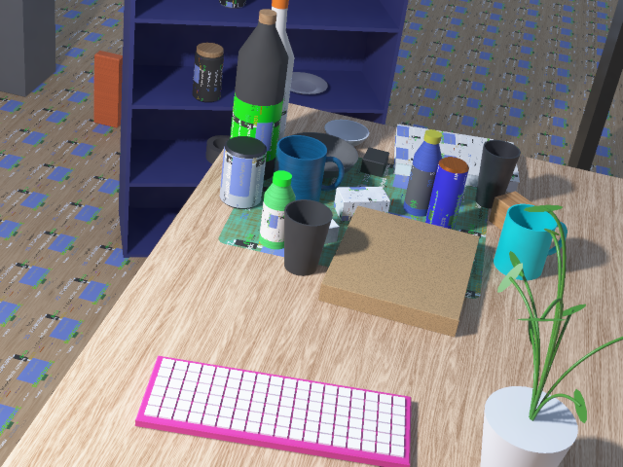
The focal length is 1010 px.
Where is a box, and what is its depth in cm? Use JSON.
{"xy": [401, 270], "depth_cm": 161.5}
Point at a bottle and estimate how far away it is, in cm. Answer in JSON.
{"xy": [275, 210], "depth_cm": 163.7}
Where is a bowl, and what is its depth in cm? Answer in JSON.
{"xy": [348, 130], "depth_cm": 204.7}
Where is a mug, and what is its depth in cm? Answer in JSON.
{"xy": [526, 240], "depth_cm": 165.4}
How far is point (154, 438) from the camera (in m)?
1.29
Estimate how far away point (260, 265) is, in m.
1.64
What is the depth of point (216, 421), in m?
1.31
